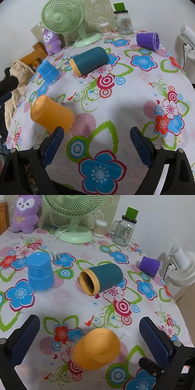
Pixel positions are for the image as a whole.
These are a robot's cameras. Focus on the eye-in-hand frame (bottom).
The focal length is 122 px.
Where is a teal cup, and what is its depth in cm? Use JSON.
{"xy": [101, 277], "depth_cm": 28.4}
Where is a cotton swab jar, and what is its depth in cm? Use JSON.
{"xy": [100, 228], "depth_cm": 54.1}
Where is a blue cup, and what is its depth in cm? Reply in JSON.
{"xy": [40, 271], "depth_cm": 24.3}
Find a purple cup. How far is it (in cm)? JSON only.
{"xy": [150, 266], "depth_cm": 39.9}
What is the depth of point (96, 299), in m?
0.304
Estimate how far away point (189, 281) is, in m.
0.563
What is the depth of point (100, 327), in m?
0.252
